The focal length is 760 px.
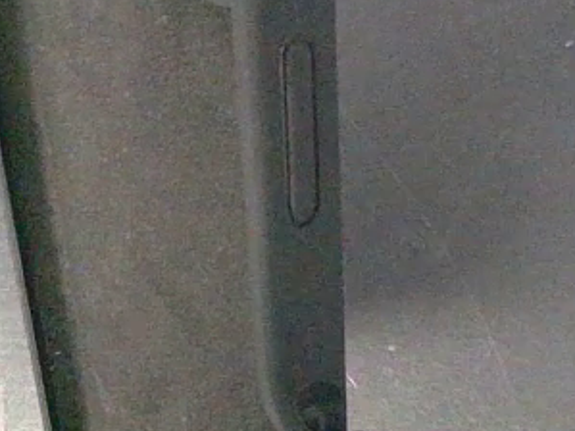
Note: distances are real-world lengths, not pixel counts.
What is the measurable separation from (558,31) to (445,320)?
0.076 m

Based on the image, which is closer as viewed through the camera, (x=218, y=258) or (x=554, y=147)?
(x=218, y=258)

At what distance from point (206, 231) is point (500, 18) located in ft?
0.349

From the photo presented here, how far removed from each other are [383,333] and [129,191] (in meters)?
0.092

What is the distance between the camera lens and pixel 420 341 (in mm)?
189

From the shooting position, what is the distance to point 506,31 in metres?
0.183

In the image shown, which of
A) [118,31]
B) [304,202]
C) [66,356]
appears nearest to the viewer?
[304,202]

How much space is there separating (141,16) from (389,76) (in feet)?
0.291

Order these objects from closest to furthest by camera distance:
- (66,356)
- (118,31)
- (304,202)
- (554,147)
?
1. (304,202)
2. (118,31)
3. (66,356)
4. (554,147)

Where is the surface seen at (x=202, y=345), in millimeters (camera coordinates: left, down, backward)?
(13, 21, -121)

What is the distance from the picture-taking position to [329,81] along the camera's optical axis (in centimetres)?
7.8

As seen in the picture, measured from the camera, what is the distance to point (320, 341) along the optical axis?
8.2cm

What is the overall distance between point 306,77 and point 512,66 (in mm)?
122

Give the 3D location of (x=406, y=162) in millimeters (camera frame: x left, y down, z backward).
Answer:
(-30, -13, -188)

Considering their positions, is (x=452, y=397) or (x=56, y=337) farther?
(x=452, y=397)

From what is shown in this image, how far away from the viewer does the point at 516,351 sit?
186 mm

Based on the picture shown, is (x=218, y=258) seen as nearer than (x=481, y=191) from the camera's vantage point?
Yes

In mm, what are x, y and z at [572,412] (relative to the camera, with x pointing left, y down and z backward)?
(-71, 49, -184)

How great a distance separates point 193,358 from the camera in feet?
0.402

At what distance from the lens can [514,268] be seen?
7.28 inches

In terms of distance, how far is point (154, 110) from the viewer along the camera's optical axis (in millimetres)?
116

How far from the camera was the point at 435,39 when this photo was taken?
0.186 m

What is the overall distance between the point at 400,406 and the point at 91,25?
0.401ft
